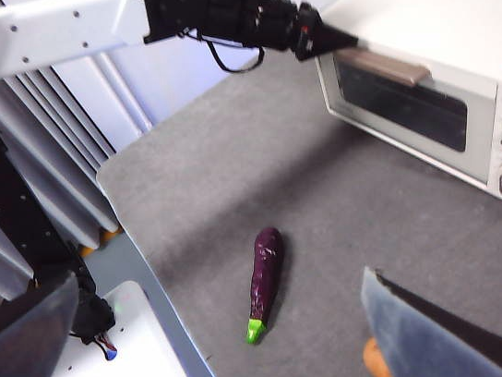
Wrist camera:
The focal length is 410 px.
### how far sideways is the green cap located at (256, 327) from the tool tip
right by 6 millimetres

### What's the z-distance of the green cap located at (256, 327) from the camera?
95 millimetres

